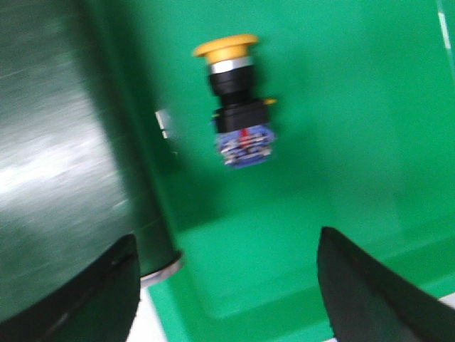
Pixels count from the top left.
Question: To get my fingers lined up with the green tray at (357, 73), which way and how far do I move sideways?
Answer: The lateral move that lines the hand up with the green tray at (357, 73) is 8.8 cm right.

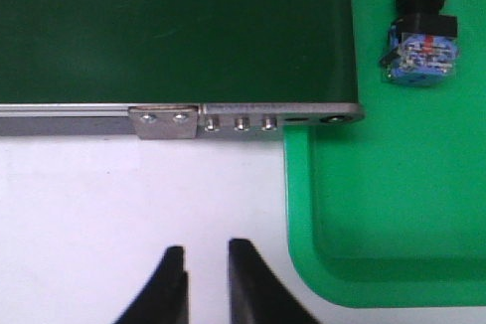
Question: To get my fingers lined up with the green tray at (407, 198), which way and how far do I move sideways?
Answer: The lateral move that lines the hand up with the green tray at (407, 198) is 11.8 cm right.

